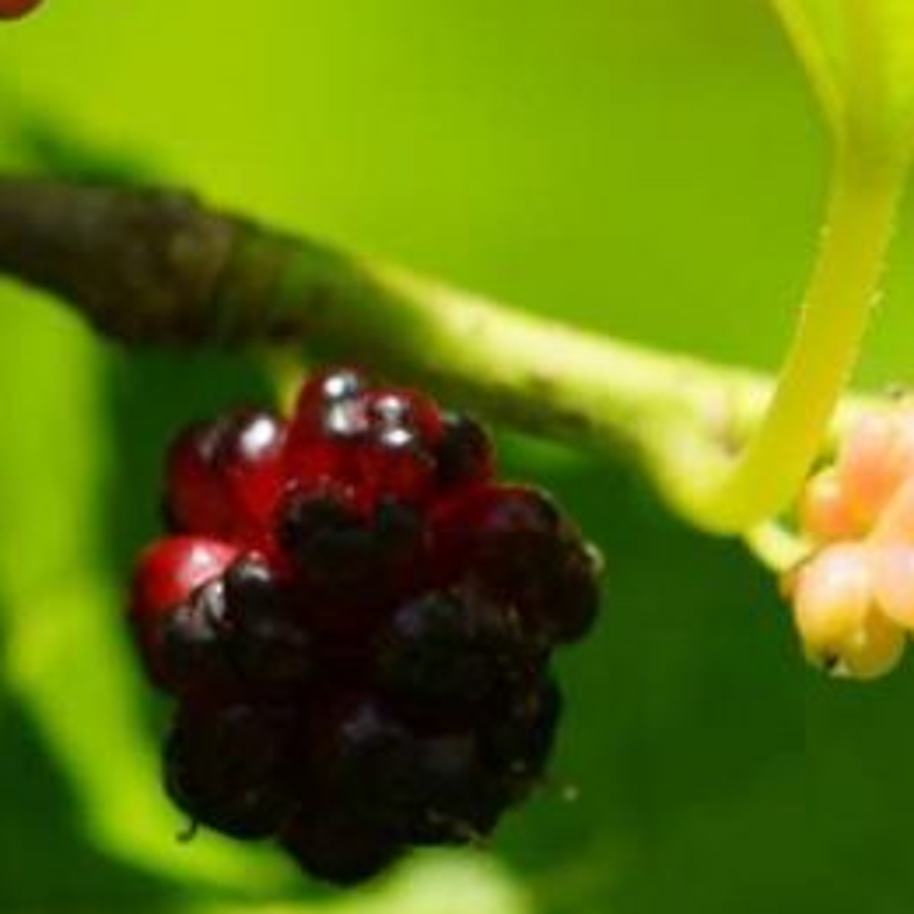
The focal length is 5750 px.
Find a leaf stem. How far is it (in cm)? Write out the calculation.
Location: (803, 362)
Edge pixels: (719, 530), (898, 155)
Size in the image = sqrt((898 - 719)^2 + (530 - 155)^2) = 416 px
Physical size ≈ 1.0 cm
Depth = focal length * physical size / size in the image = 5750 * 1.0 / 416 = 13.8 cm
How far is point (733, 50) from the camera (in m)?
0.208
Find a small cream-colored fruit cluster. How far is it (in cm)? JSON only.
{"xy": [901, 544], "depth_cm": 14.6}
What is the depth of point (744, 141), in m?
0.206
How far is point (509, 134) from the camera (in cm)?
20.4
